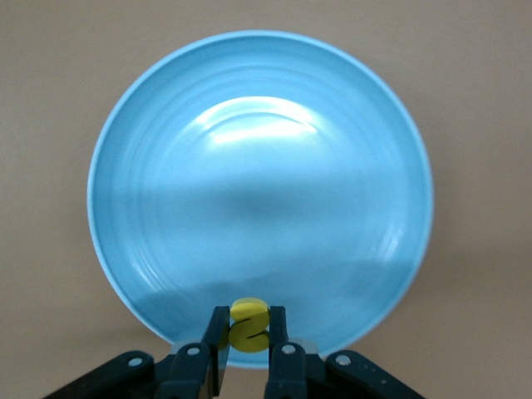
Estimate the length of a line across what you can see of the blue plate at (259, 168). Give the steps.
Physical span ~ 19.4 cm
Edge pixels: (88, 176), (432, 202)
Apparent span = sqrt((432 - 88)**2 + (202 - 176)**2) = 345 px
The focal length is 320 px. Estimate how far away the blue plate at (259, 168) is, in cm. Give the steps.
Distance = focal length * physical span / apparent span = 320 * 19.4 / 345 = 18.0 cm
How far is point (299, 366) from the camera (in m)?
0.107
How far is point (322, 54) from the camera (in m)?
0.176
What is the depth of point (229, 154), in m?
0.197
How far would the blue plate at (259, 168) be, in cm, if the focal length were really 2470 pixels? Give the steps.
Distance = focal length * physical span / apparent span = 2470 * 19.4 / 345 = 138.9 cm
